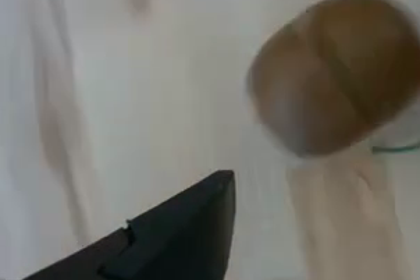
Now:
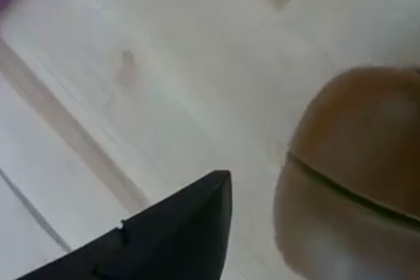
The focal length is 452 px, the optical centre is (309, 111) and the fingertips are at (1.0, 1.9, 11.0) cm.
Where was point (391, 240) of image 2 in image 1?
[335, 103]
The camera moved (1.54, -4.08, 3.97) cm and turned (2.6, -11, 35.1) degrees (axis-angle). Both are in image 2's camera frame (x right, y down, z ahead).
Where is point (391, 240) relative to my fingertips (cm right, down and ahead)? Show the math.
In image 1: (335, 103)
Lens distortion: small
Corrected for the turn = (335, 103) rotated by (-2.6, 11, -35.1) degrees = (415, 82)
Shift in y = 82 - 240 = -158 px
Pixels from centre = 82 - 111 = -29 px
Depth = (focal length × move down - pixels from centre × move ahead) / shift = (452 × (-4.08) - (-29) × 3.97) / (-158) = (-1844.16 - (-115.13)) / (-158) = -1729.03 / (-158) = 10.9 cm
Right of the camera = (x - centre x) × depth / focal length = (391 - 309) × 10.9 / 452 = 2.0 cm
Down from the camera = (y - centre y) × depth / focal length = (240 - 111) × 10.9 / 452 = 3.1 cm
Offset = (right, down, depth) - fingertips = (2.0, 3.1, 10.9) - (1.0, 1.9, 11.0) = (1.0, 1.2, -0.1) cm
Between the fingers? maybe
